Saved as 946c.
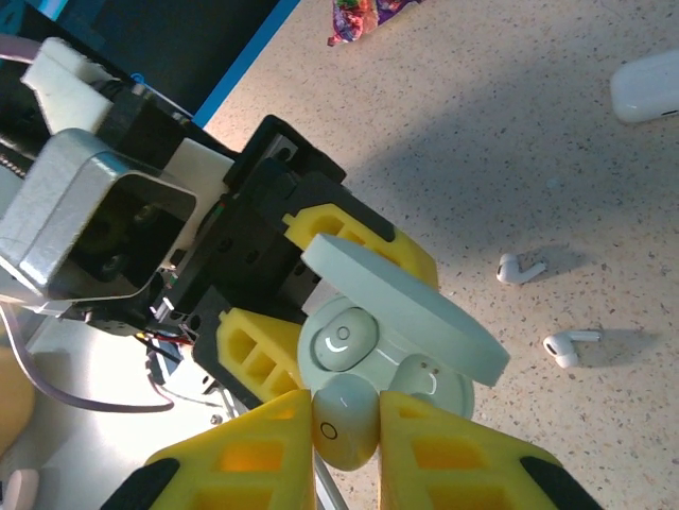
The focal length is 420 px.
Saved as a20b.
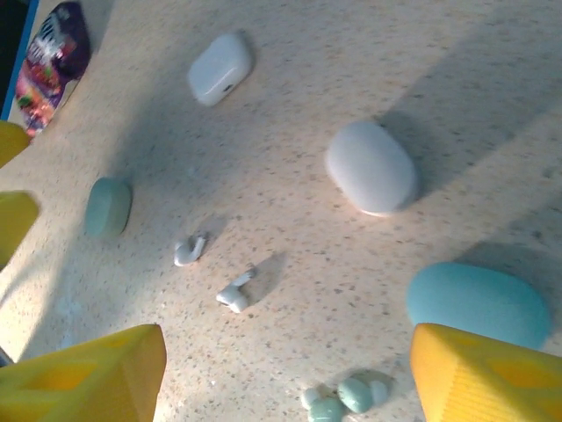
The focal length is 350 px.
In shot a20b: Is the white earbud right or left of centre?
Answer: Left.
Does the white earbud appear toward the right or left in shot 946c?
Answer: Right.
